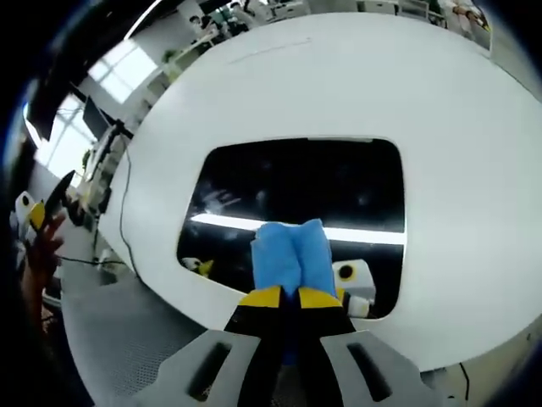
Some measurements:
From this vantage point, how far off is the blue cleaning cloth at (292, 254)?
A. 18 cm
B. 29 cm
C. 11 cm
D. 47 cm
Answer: C. 11 cm
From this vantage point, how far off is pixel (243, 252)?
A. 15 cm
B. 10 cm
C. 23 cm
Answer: A. 15 cm
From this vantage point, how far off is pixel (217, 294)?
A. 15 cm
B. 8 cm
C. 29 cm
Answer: A. 15 cm
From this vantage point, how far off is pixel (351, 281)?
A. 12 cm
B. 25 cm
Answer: A. 12 cm
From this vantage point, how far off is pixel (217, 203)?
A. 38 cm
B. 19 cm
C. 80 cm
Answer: B. 19 cm
